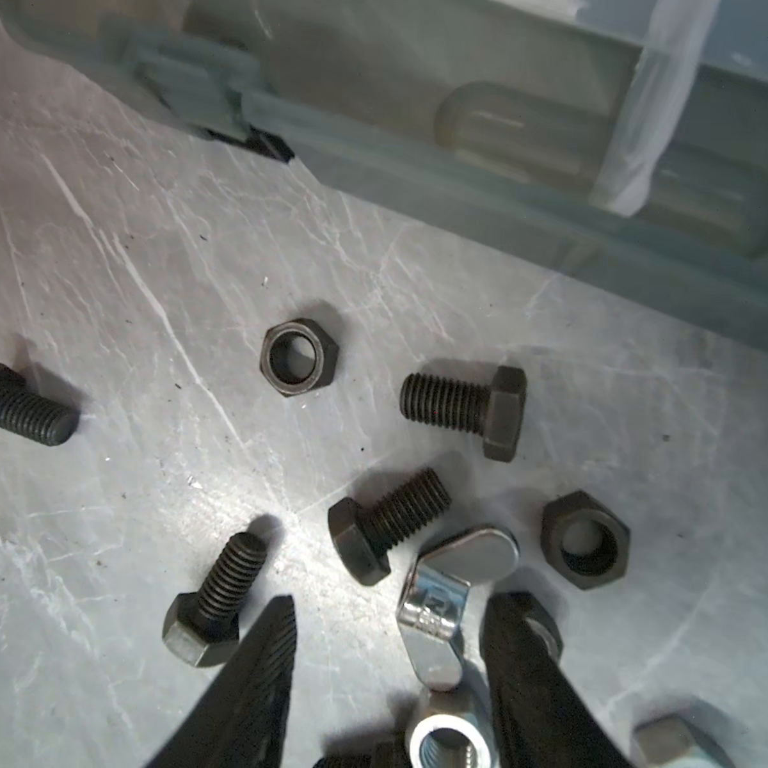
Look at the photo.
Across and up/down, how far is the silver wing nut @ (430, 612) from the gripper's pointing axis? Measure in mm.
It's 13 mm to the right and 21 mm down.
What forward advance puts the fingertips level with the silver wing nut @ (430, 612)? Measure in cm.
1.6 cm along the approach axis.
